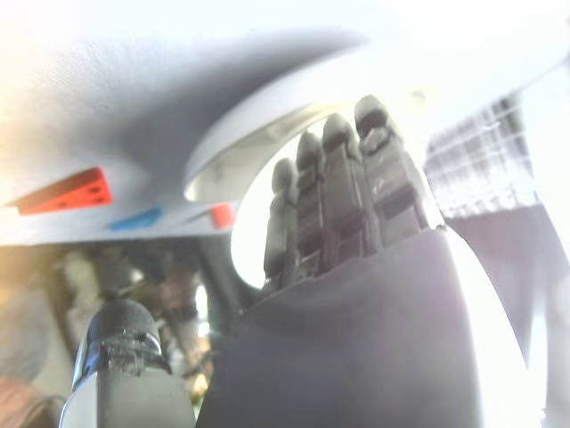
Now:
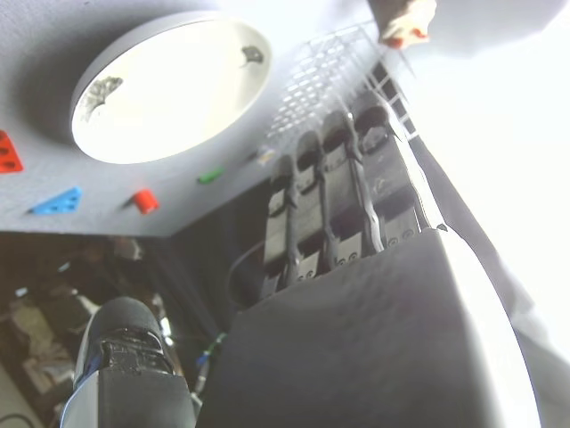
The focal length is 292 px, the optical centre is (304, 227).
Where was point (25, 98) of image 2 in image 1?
[134, 137]
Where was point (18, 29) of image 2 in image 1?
[148, 63]
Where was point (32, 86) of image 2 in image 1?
[146, 125]
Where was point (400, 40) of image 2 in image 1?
out of view
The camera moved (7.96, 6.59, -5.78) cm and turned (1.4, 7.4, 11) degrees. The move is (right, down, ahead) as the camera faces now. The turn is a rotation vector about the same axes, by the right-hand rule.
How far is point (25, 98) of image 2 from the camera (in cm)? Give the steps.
In image 1: (134, 137)
Lens distortion: too large to triangulate
Estimated depth ≈ 19.7 cm
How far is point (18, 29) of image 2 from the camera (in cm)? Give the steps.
In image 1: (148, 63)
Lens distortion: too large to triangulate
Estimated depth ≈ 15.5 cm
